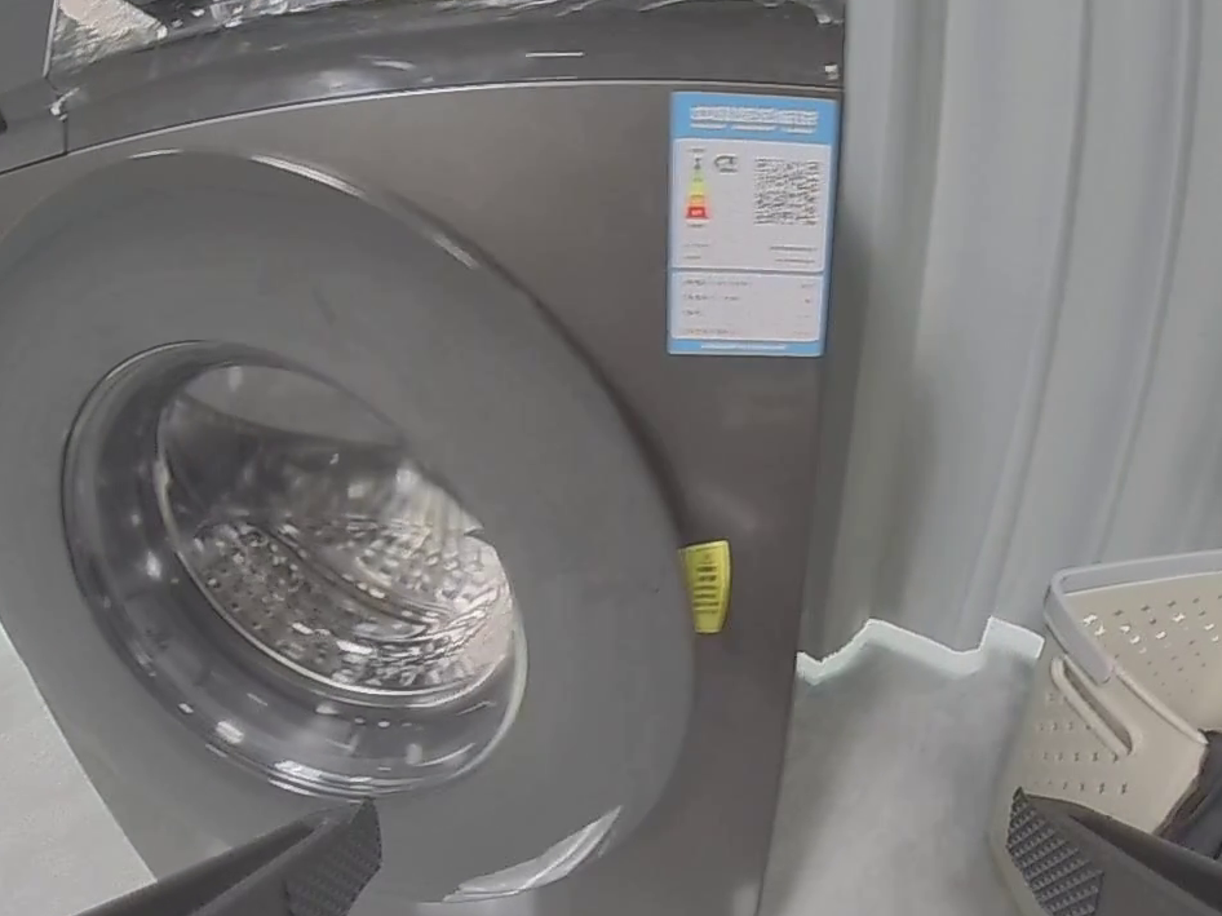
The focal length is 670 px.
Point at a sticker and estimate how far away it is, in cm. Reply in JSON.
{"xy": [753, 160], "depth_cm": 25.4}
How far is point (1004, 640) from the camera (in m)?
1.02
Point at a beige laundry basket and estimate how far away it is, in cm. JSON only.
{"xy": [1159, 650], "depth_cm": 64.0}
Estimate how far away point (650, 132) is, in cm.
24.9
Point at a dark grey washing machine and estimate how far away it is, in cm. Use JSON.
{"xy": [366, 216], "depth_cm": 22.4}
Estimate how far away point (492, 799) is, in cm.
36.2
